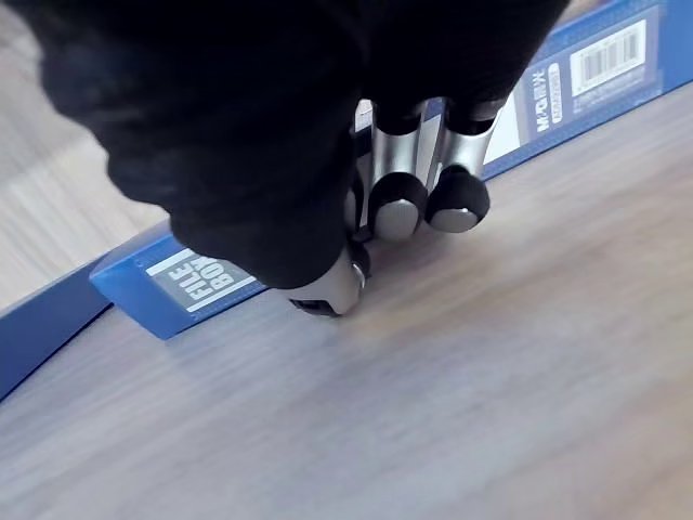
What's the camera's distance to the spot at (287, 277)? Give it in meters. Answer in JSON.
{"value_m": 0.085}
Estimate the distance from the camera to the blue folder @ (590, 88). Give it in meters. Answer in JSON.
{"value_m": 0.137}
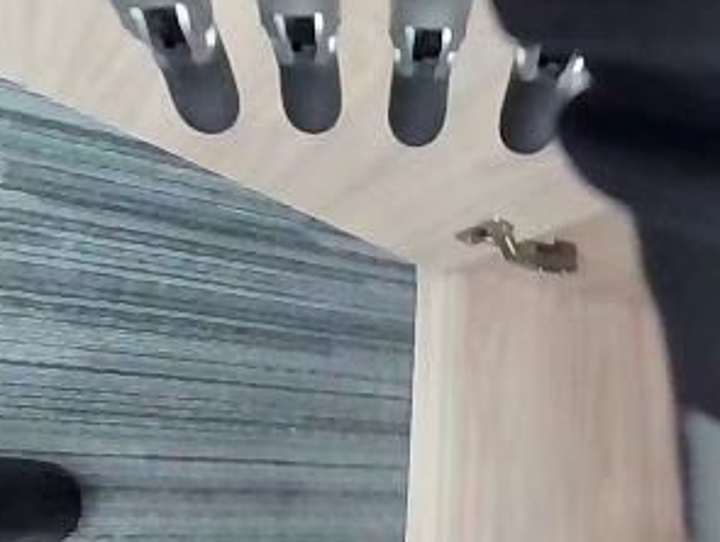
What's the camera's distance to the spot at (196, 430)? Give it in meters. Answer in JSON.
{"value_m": 0.598}
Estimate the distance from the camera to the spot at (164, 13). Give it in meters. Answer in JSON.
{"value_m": 0.136}
